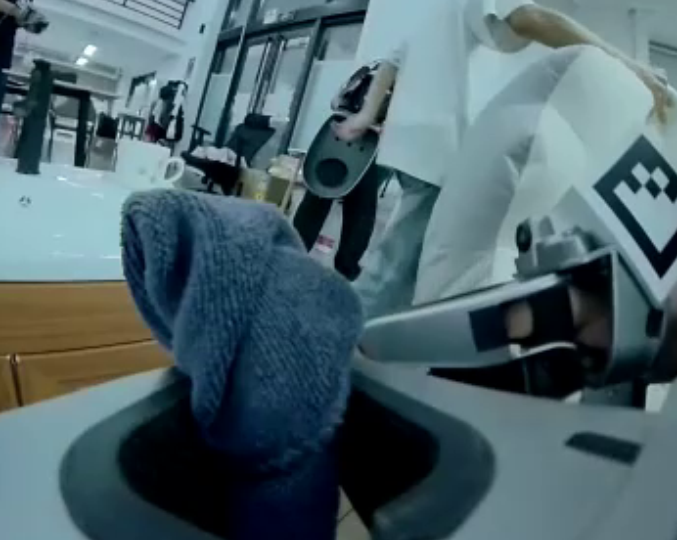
Estimate the camera's range to the bunched blue-grey terry cloth @ [245, 315].
A) 6.9 centimetres B) 3.4 centimetres
A
Who's closer to the camera, the point at [28, 323] or the point at [335, 51]?
A) the point at [335, 51] B) the point at [28, 323]
B
What depth does the camera see the point at [402, 14] at?
A) 100.9 centimetres B) 211.3 centimetres
B
distance camera the point at [12, 167]
A) 58.3 centimetres B) 121.6 centimetres C) 27.9 centimetres
C
Looking at this photo, what's the depth of the point at [400, 337]?
A) 60.7 centimetres B) 15.1 centimetres C) 30.3 centimetres
B
Is the point at [227, 149] set back farther from the camera than the point at [351, 249]?
A) No B) Yes
B
The point at [400, 337] and the bunched blue-grey terry cloth @ [245, 315]: distance?
A) 6.4 centimetres B) 15.5 centimetres C) 9.9 centimetres D) 24.1 centimetres
C
